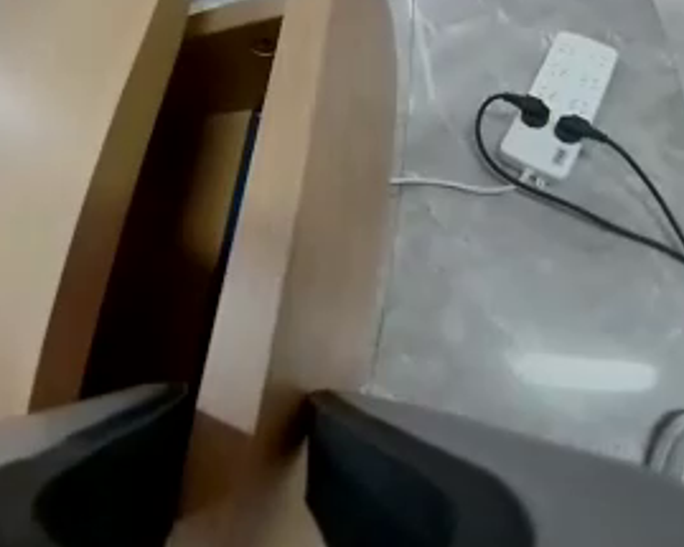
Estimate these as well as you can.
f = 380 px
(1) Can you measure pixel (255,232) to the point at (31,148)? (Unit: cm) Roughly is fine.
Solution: My estimate is 9 cm.
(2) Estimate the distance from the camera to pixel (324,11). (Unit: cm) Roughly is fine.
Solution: 10 cm from the camera.
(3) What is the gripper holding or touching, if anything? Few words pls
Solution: Looks like the wooden drawer front
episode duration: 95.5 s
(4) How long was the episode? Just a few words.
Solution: 95.5 s
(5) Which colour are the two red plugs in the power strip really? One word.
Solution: Black
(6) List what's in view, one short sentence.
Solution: A wooden piece of furniture with an open drawer, a white power strip with black plugs, some cables, a grey floor and two gripper fingers.
